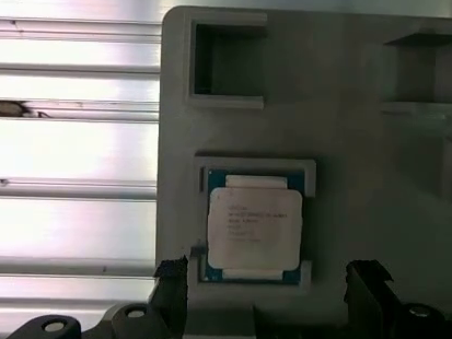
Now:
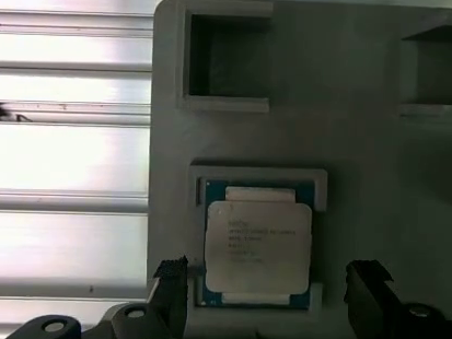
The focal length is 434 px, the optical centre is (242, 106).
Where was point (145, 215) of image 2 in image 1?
[153, 202]
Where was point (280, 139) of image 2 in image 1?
[274, 133]
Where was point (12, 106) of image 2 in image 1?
[34, 104]
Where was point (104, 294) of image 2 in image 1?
[116, 273]
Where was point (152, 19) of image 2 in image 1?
[160, 26]
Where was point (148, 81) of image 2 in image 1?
[156, 82]
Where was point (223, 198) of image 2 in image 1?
[224, 185]
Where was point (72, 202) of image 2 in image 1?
[88, 190]
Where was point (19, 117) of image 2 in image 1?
[40, 114]
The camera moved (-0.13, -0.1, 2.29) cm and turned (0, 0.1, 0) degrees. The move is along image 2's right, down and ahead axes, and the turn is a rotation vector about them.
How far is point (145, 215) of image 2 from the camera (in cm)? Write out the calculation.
In image 1: (153, 202)
Lens distortion: small
With the camera's turn undone = (153, 202) rotated by (0, -0.1, 0) degrees = (152, 202)
Shift in y = 202 - 215 = -13 px
Pixels from centre = 202 - 106 = 96 px
Depth = (focal length * move down - pixels from centre * move ahead) / shift = (434 * (-0.1) - 96 * 2.29) / (-13) = (-43.4 - 219.84) / (-13) = -263.24 / (-13) = 20.2 cm
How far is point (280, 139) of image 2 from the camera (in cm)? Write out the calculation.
In image 1: (274, 133)
Lens distortion: small
With the camera's turn undone = (274, 133) rotated by (0, -0.1, 0) degrees = (273, 133)
Shift in x = 273 - 280 = -7 px, too small to triangulate
Estimated depth ≈ 18.8 cm
